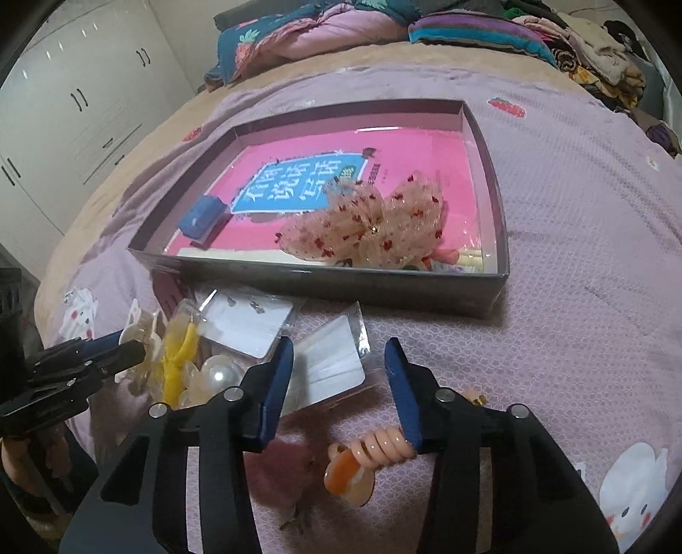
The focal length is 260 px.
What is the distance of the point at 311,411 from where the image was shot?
121mm

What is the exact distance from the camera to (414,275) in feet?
0.350

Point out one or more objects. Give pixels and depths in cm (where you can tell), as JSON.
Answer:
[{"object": "peach spiral hair tie", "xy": [383, 445]}, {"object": "small blue case", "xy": [203, 217], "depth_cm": 20.4}, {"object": "tulle bow", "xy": [383, 230]}, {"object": "grey box", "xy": [319, 277], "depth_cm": 12.7}, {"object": "pearl", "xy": [218, 370], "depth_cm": 12.2}, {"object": "white card", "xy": [330, 367], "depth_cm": 12.1}]

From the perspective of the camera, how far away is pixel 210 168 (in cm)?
28.4

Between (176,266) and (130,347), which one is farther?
(176,266)

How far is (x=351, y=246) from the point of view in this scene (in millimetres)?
131

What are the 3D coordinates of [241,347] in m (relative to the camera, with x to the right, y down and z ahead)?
(-0.055, 0.038, 0.137)

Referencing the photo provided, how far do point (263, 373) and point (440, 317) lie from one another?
0.091m

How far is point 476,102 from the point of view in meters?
0.261

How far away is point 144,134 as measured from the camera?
156.9 cm

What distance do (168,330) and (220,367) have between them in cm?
6.4

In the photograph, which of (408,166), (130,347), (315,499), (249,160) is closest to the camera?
(315,499)

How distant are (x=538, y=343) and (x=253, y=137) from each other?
0.380m

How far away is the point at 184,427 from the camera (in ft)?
0.205

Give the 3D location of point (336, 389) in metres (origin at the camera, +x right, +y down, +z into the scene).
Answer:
(-0.001, 0.050, 0.114)

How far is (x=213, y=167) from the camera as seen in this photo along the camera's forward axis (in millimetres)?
287

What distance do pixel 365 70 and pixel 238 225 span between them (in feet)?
1.492

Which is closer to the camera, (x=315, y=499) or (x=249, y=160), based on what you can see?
(x=315, y=499)
